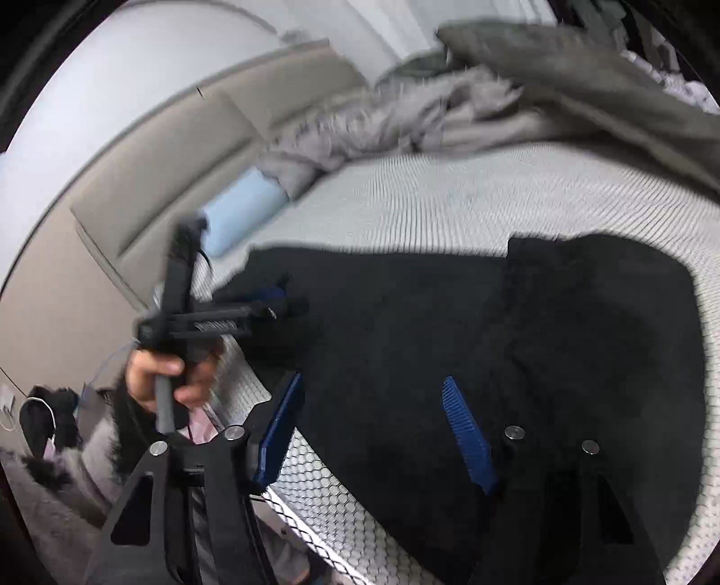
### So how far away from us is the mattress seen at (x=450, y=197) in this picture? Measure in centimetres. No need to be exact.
45

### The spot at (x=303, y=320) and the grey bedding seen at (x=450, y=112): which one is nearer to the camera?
spot at (x=303, y=320)

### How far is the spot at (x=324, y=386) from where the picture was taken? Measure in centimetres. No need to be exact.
29

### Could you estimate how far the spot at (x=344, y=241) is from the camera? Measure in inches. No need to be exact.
20

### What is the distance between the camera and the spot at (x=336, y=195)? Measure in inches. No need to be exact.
28

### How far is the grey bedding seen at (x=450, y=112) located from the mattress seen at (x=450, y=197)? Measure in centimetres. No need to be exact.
35

